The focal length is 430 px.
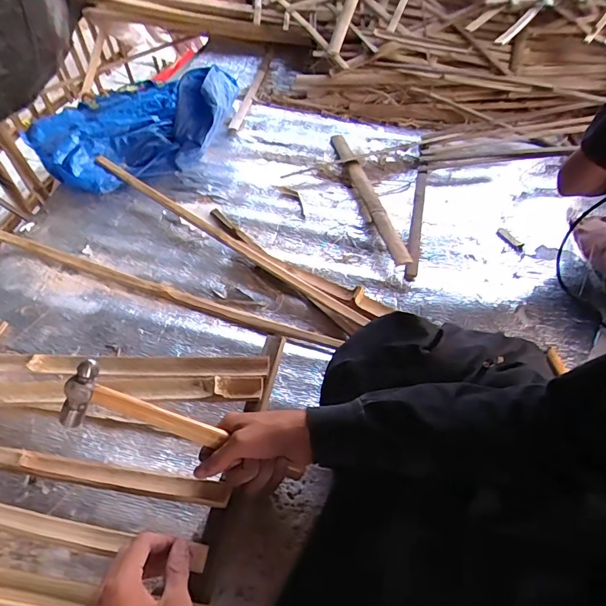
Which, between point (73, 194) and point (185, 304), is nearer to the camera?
point (185, 304)

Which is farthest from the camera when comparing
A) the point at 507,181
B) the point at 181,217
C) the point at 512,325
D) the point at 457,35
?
the point at 457,35

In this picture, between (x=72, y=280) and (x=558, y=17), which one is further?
(x=558, y=17)

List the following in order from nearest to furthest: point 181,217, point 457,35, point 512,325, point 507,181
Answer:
point 512,325
point 181,217
point 507,181
point 457,35

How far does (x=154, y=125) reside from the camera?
43.07 inches

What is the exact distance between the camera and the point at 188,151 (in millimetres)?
1006

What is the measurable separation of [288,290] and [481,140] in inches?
26.68

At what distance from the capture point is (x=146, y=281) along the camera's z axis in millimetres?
823

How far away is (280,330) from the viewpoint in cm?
75.4

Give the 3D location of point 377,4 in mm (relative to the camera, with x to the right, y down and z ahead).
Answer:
(228, -915, 1322)

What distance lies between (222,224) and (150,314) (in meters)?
0.264

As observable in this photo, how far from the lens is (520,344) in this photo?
605mm

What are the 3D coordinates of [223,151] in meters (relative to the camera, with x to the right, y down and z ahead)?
(-0.203, -0.388, 1.103)

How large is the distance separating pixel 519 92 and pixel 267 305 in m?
1.001

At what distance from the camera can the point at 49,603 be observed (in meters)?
0.442

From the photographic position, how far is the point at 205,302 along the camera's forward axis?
79.8 centimetres

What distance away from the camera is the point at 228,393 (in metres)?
0.561

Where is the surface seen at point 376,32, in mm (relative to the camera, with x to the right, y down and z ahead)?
(216, -791, 1264)

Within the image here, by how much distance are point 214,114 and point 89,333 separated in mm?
581

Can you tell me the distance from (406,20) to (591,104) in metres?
0.579

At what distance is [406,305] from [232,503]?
1.529 feet

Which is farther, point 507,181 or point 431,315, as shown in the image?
point 507,181

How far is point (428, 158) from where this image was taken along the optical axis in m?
1.066
